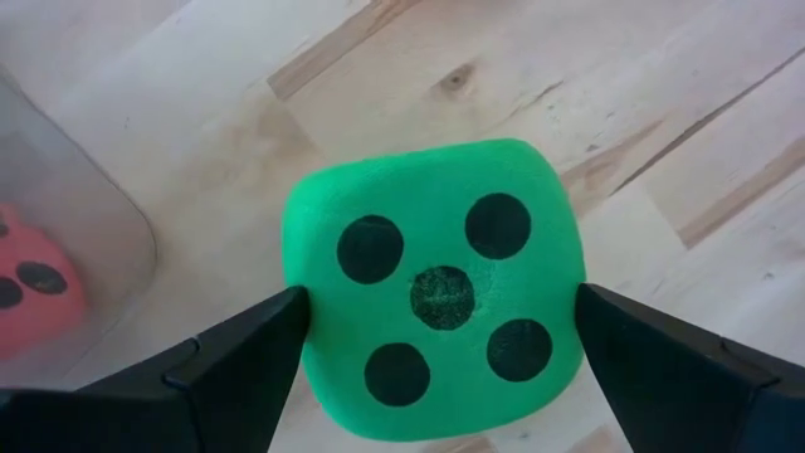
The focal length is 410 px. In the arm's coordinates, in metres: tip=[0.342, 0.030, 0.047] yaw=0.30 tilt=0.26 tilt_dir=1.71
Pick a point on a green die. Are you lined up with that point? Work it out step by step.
Green die: pixel (434, 290)
Spot straight below the gripper: (443, 301)
Gap right in the image ~ -0.003 m
Gap up in the image ~ 0.004 m
Image right, in the arm's axes = (cos(yaw), sin(yaw)) = (cos(0.30), sin(0.30)) = (0.955, 0.296)
Image up, in the arm's axes = (-sin(yaw), cos(yaw)) = (-0.296, 0.955)
Move = gap right * image right + gap up * image up = -0.003 * (0.955, 0.296) + 0.004 * (-0.296, 0.955) = (-0.004, 0.003) m
New position = tip + move = (0.342, 0.030) + (-0.004, 0.003) = (0.338, 0.033) m
Length of the move = sqrt((-0.004)**2 + 0.003**2) = 0.005 m
Lined up (within 0.02 m)? 0.005 < 0.02, so yes
